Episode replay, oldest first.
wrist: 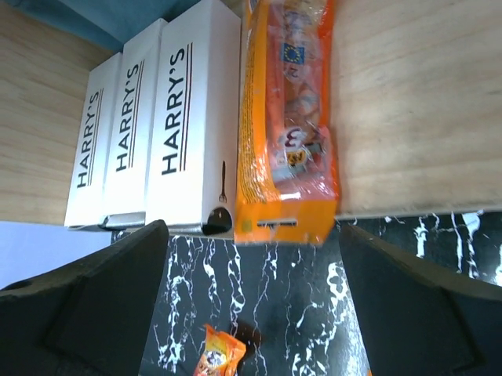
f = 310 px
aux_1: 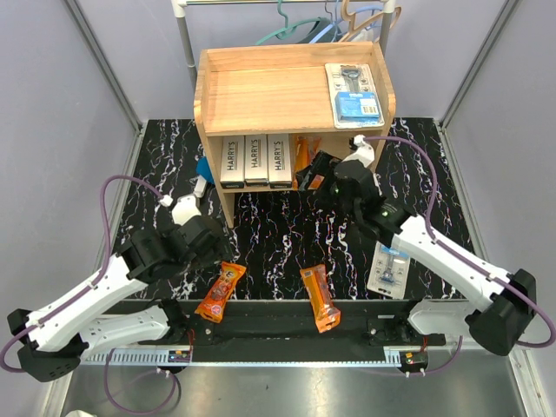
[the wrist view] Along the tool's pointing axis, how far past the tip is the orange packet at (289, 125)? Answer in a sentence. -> The approach-axis offset between the TCP and the orange packet at (289, 125) is 5.7 cm.
